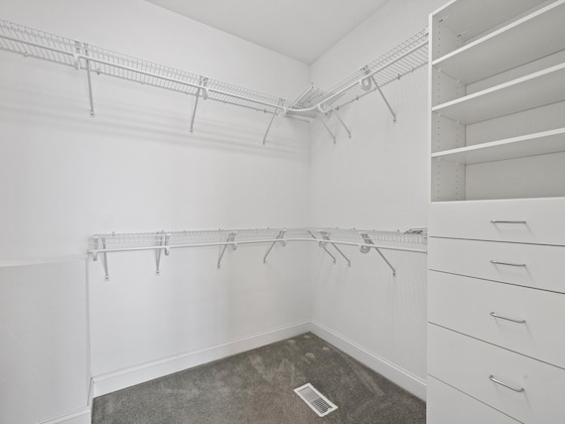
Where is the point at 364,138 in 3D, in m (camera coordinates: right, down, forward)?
(0.69, -0.61, 2.17)

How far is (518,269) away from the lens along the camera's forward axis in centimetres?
98

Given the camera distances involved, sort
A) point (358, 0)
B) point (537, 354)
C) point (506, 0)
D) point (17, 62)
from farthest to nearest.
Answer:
point (358, 0)
point (17, 62)
point (506, 0)
point (537, 354)

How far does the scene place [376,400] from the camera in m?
1.72

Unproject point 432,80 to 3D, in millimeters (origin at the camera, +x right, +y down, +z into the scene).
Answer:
(768, -671, 1319)

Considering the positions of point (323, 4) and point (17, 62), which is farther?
point (323, 4)

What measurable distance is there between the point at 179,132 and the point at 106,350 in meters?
1.66

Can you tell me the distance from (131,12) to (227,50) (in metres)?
0.72

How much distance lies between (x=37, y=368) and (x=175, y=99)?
1.87 m

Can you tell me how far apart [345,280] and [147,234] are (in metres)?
1.68

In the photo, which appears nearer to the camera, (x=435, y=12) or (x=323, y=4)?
(x=435, y=12)

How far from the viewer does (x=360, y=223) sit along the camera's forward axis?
220 centimetres

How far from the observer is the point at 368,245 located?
1765 mm

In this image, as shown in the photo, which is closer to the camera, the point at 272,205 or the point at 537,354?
the point at 537,354

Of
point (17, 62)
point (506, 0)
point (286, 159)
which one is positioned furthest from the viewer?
point (286, 159)

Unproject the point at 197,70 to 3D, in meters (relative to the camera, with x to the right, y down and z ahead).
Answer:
(-0.70, -1.17, 2.16)

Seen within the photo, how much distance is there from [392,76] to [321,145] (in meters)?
0.90

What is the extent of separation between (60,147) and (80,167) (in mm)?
157

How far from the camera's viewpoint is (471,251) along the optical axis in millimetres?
1125

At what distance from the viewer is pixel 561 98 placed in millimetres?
1140

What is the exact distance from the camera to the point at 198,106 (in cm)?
217

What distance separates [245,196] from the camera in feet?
7.85

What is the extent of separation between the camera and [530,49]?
1.17 m
